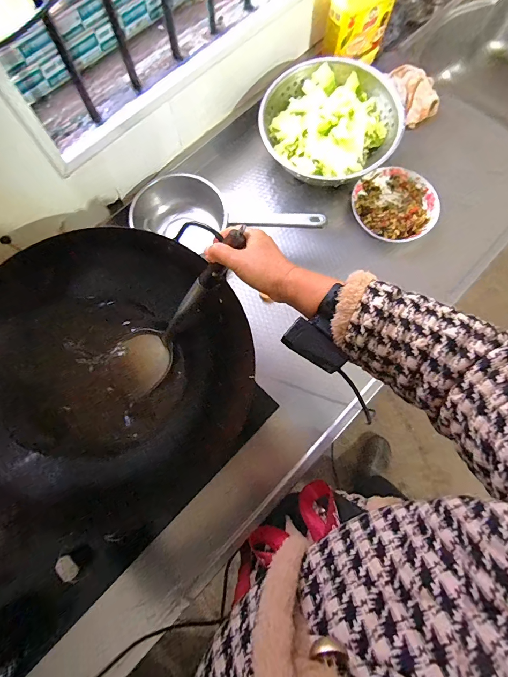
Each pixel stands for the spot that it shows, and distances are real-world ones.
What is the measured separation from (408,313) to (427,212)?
477mm

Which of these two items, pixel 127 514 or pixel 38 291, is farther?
pixel 127 514

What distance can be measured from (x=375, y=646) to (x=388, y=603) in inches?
1.04

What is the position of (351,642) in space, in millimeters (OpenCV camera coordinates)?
(56, 175, 197)

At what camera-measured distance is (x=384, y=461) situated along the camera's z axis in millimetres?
1235

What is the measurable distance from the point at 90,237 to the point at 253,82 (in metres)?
0.511

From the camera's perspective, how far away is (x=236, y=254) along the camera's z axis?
0.401m

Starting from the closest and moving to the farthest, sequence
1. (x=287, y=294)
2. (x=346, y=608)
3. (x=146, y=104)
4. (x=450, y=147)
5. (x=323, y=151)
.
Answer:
(x=346, y=608) → (x=287, y=294) → (x=146, y=104) → (x=323, y=151) → (x=450, y=147)

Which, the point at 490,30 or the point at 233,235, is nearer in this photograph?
the point at 233,235

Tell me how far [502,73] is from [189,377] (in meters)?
1.317

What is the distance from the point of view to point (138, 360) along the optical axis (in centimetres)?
53.3

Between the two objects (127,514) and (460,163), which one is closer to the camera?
(127,514)

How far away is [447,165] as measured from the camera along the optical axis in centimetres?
77.0

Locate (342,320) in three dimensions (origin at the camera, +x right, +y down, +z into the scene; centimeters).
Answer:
(8.9, -1.8, 34.4)

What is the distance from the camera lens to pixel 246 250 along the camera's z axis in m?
0.396

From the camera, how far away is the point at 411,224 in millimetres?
671

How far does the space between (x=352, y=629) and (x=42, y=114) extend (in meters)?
0.783

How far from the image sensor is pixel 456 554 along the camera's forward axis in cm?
20.7

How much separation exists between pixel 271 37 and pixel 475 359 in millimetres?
752

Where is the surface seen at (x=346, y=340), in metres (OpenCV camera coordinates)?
(0.094, 0.002, 0.348)

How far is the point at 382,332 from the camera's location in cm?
33.0

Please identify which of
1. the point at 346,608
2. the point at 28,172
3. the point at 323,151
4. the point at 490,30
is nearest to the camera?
the point at 346,608

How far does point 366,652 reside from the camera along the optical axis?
0.632 ft
